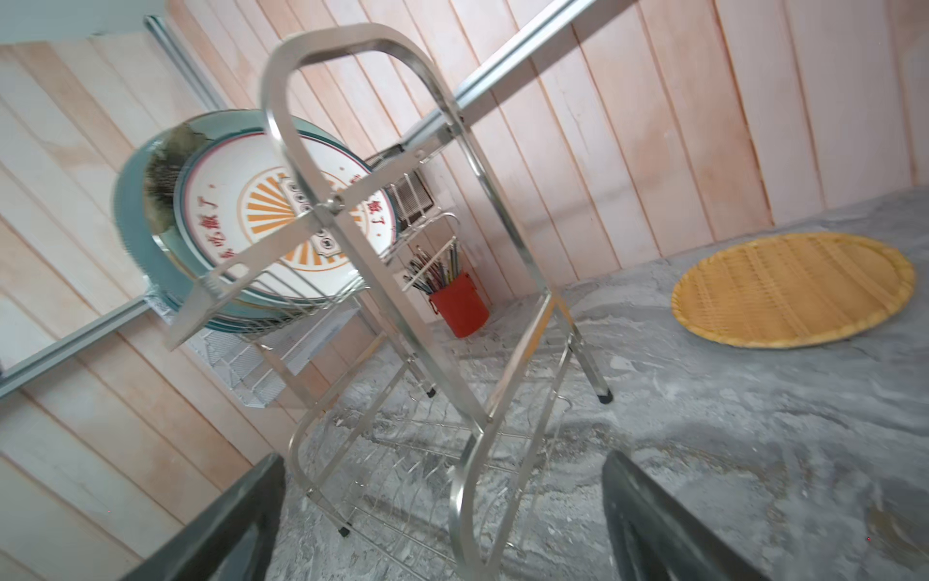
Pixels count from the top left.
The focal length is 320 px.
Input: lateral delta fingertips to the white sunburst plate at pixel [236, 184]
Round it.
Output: 18cm to the left
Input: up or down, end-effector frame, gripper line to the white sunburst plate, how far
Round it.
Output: 3cm up
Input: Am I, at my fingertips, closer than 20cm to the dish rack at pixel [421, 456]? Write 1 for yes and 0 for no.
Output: 0
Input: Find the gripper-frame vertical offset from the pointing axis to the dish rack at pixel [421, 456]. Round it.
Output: 34cm down
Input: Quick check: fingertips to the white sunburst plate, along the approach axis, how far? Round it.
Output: 24cm
